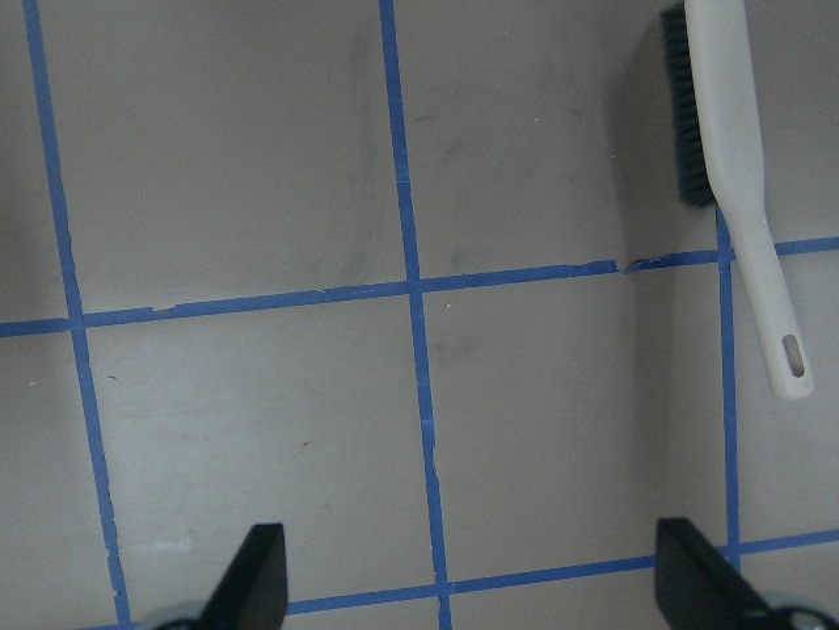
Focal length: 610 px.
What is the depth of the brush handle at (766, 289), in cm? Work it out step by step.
Real size ≈ 12.4 cm
Endpoints: (745, 212), (797, 398)
Size in pixels = sqrt((797 - 745)^2 + (398 - 212)^2) = 193 px
Distance from the camera = focal length * real size / size in pixels = 610 * 12.4 / 193 = 39.2 cm
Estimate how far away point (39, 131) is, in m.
0.419
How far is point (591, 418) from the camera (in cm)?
47.0
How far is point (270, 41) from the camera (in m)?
0.424
